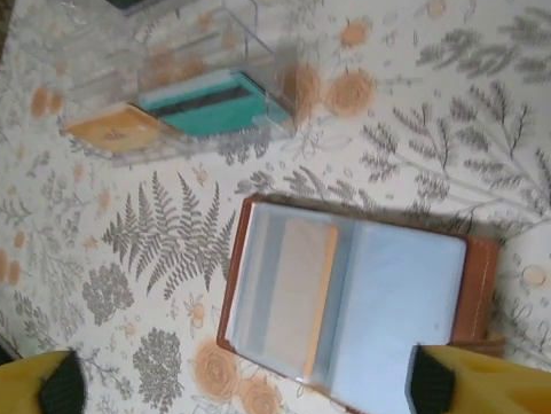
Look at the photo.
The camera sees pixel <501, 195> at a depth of 222 millimeters.
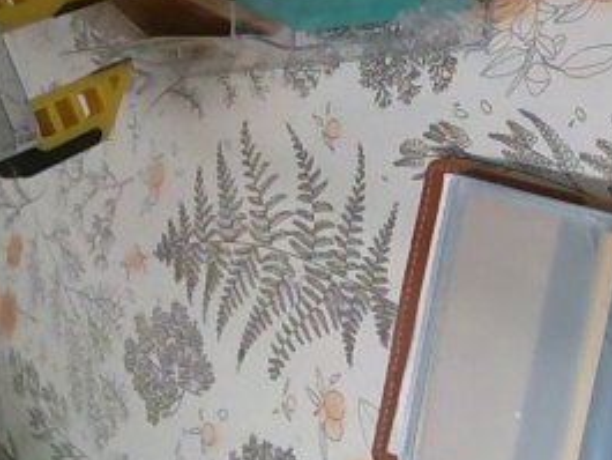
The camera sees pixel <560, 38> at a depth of 261 millimeters.
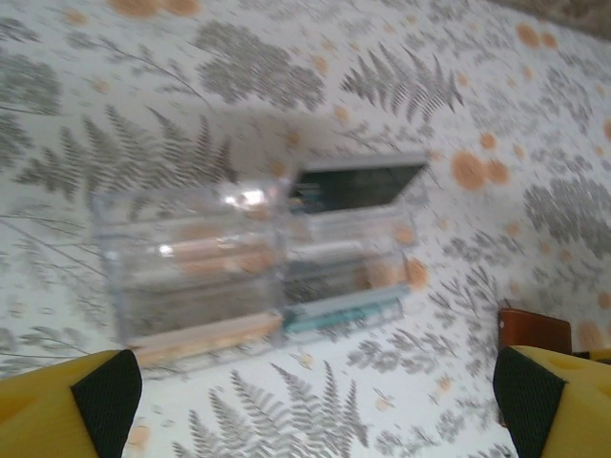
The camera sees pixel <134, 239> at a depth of 275 millimeters.
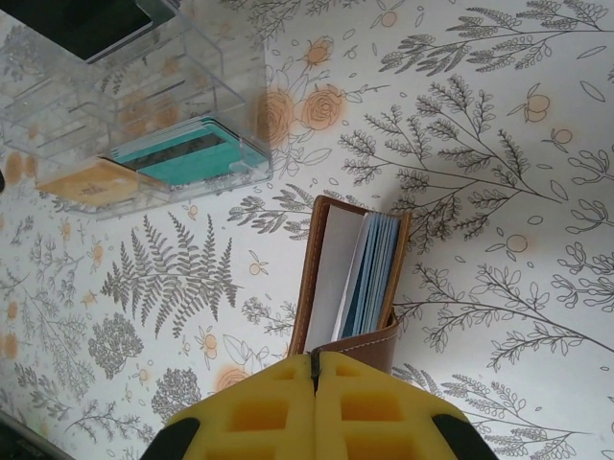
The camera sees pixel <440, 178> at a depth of 203 millimeters.
